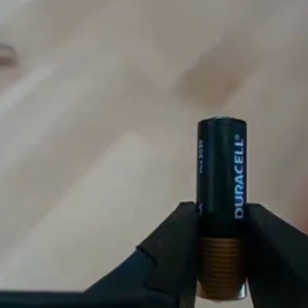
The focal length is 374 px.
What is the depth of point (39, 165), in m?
0.294
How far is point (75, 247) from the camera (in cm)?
28.6
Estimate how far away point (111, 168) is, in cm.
30.9
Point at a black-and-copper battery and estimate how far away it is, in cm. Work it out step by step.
Location: (222, 204)
Opposite edges: (220, 117), (221, 300)
Size in the image = sqrt((221 - 220)^2 + (300 - 117)^2) = 183 px
Real size ≈ 4.9 cm
Depth = focal length * real size / size in the image = 374 * 4.9 / 183 = 10.0 cm
